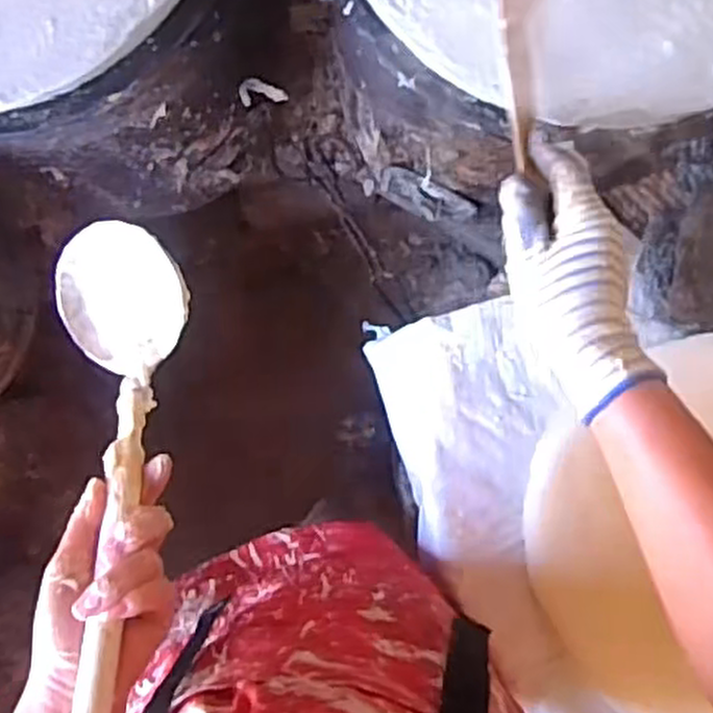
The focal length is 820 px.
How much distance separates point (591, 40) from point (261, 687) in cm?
46.4

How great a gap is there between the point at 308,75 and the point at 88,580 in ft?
2.454

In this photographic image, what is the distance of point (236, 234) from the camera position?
1.310m

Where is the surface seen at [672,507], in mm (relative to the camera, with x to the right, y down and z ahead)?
(162, 79, 436)

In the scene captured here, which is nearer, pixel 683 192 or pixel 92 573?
pixel 92 573

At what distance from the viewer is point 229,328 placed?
4.504 ft

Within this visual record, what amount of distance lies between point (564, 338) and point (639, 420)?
0.064m

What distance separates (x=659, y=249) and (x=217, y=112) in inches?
16.37

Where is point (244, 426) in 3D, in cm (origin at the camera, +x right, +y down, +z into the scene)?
(-19.9, 12.6, 141.7)

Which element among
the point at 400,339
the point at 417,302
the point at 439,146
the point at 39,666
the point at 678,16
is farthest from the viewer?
the point at 417,302

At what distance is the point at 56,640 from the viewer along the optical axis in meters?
0.418

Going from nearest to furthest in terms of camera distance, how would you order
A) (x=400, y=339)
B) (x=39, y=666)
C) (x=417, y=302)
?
(x=39, y=666), (x=400, y=339), (x=417, y=302)

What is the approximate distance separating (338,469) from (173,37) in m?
0.887

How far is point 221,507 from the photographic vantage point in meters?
1.419

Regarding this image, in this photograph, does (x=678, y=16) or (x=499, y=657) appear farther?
(x=499, y=657)

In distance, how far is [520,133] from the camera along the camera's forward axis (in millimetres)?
534

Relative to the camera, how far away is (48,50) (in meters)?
0.558

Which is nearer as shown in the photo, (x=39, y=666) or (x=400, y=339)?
(x=39, y=666)

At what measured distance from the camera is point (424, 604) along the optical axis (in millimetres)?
676

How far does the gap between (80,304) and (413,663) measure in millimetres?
345

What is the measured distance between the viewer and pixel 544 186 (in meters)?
0.528

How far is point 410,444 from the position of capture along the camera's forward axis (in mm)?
820

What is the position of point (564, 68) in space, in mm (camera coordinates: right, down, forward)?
(132, -184, 556)
